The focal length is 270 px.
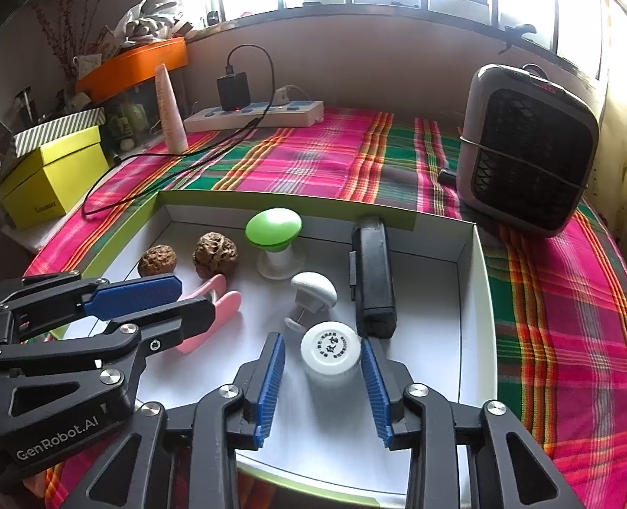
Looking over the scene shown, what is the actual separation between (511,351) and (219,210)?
0.710 feet

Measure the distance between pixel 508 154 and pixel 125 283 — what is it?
0.843ft

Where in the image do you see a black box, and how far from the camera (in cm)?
(372, 277), 12.5 cm

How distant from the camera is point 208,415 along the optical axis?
63 mm

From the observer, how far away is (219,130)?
15.84 inches

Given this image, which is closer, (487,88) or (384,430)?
(384,430)

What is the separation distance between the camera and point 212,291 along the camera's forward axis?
142 mm

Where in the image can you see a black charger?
(233, 91)

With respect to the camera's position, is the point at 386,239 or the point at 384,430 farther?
the point at 386,239

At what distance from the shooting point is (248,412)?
0.226ft

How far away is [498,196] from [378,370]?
0.174 metres

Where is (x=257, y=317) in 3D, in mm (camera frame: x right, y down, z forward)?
(-31, 35, 143)

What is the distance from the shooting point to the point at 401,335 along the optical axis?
12.8 centimetres

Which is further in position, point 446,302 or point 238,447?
point 446,302

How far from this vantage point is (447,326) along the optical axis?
5.05 inches

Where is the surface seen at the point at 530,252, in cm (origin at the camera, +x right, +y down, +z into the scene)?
(17.5, -0.5, 16.4)

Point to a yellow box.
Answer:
[53, 178]

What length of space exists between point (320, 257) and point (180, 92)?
59.3 centimetres

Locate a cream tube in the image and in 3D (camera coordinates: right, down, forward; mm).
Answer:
(170, 113), at (-203, -205, 302)

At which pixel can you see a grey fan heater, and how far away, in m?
[530,152], 0.134 m

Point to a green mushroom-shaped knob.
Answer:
(273,231)

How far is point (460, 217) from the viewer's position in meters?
0.195

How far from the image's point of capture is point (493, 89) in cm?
12.8
